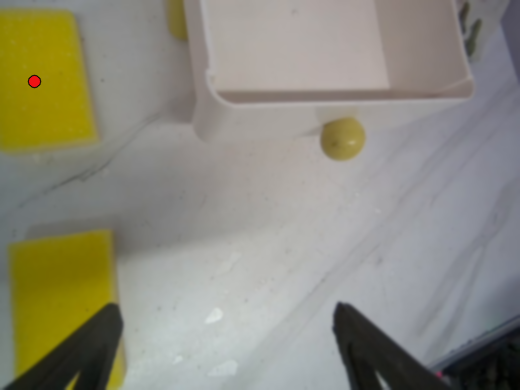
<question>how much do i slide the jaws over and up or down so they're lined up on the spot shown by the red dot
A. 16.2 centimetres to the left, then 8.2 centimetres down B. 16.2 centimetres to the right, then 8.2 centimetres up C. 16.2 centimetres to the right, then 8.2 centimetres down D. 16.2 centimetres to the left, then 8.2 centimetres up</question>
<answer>D</answer>
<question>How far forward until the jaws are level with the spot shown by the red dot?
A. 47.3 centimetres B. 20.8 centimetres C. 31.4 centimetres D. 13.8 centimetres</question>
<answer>D</answer>
